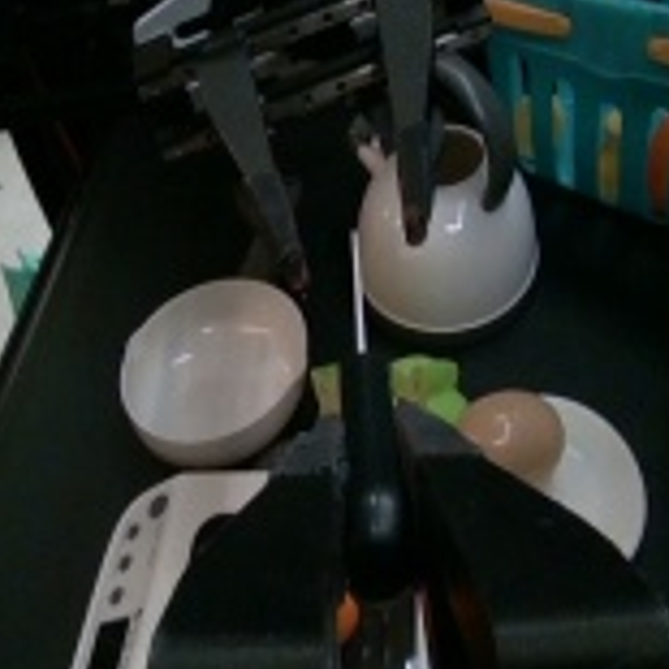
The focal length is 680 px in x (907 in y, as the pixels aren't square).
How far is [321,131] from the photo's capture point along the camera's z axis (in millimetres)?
586

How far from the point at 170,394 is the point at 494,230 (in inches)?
8.20

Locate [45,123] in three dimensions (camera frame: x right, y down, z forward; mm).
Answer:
(-295, -162, 696)

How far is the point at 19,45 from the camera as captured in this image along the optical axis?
2.422 ft

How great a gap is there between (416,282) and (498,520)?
313 mm

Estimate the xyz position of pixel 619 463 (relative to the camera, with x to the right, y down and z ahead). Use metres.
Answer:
(0.144, 0.049, 0.339)

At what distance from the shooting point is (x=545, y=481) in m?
0.33

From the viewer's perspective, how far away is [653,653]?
0.07 meters

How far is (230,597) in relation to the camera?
81 millimetres

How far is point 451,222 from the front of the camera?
15.44 inches

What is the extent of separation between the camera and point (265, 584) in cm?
8.3

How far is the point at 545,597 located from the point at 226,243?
18.48 inches

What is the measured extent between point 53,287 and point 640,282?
43.1cm

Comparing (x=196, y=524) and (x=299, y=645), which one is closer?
(x=299, y=645)

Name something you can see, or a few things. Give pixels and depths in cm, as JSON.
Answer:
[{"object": "white kettle", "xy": [455, 230], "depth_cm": 39.2}]

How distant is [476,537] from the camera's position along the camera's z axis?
91 millimetres

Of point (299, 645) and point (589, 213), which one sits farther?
point (589, 213)

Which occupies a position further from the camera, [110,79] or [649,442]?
[110,79]
